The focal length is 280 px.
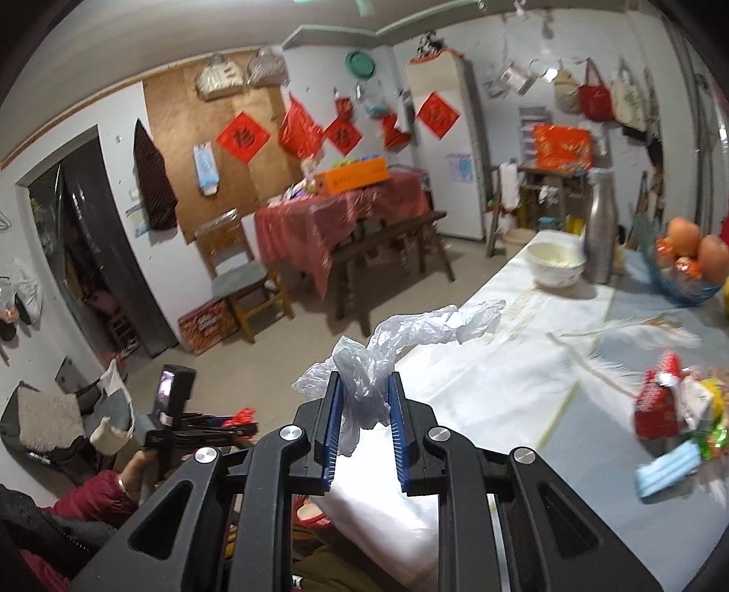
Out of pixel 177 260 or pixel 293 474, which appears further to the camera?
pixel 177 260

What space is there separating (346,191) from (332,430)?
155.2 cm

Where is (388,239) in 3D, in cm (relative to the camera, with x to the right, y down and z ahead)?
(12.5, -41.1, 159.5)

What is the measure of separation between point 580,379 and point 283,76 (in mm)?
2602

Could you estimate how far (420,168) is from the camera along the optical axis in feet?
8.76

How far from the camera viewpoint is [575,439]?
205 mm

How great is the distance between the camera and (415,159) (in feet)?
8.73

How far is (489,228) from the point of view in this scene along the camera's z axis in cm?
217.9

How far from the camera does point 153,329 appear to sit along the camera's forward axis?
1.83 meters

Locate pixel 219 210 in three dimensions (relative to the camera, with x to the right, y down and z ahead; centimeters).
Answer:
(-109.6, -74.5, 179.6)

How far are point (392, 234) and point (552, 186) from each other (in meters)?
1.26

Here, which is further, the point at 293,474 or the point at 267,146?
the point at 267,146

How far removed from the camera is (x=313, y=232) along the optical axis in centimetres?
137.5

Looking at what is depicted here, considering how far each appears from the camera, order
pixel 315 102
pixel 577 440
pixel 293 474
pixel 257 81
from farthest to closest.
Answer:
pixel 315 102 → pixel 257 81 → pixel 577 440 → pixel 293 474

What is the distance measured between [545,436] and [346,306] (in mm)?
1710

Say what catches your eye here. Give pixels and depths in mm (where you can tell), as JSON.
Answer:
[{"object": "white bowl", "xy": [556, 264]}, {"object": "crumpled clear plastic bag", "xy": [392, 342]}, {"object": "light blue face mask", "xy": [668, 472]}, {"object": "metal flask", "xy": [602, 228], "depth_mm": 354}]

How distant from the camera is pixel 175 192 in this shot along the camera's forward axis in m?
1.52

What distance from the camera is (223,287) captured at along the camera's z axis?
1609 millimetres
